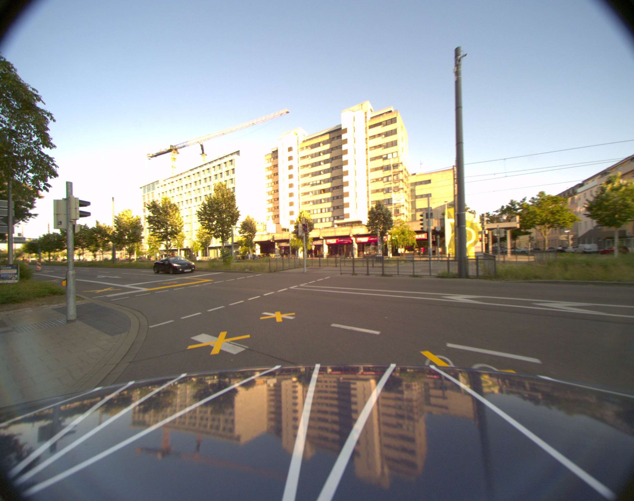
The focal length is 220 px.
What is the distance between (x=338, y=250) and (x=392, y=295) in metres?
48.8

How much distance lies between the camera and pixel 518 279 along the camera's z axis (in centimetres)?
887

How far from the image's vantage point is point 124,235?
1189 inches

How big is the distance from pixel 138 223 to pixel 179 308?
103 feet

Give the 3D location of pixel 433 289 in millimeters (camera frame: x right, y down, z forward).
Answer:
(4186, 1330, 8114)

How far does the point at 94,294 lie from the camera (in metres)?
10.0

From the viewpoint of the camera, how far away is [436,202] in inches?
2201

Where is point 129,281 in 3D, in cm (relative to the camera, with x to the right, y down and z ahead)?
(-1250, 186, 1474)

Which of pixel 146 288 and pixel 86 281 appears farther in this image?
pixel 86 281

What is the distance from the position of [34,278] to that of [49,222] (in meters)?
10.9

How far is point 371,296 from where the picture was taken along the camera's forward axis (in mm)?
7426

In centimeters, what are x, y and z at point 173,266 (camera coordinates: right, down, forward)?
(-1092, 98, 1674)

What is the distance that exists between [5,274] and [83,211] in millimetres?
10014

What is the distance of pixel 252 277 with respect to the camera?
1419 centimetres

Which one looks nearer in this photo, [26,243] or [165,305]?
[165,305]

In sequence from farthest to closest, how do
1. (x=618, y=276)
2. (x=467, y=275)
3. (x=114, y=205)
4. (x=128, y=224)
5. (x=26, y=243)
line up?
(x=26, y=243) → (x=114, y=205) → (x=128, y=224) → (x=467, y=275) → (x=618, y=276)

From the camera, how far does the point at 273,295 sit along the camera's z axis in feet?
27.2

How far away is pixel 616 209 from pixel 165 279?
33.1 metres

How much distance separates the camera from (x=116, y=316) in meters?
6.35

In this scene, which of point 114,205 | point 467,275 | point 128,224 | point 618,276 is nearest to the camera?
point 618,276

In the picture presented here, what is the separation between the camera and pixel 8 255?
1027 cm

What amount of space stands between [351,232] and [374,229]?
70.3 feet
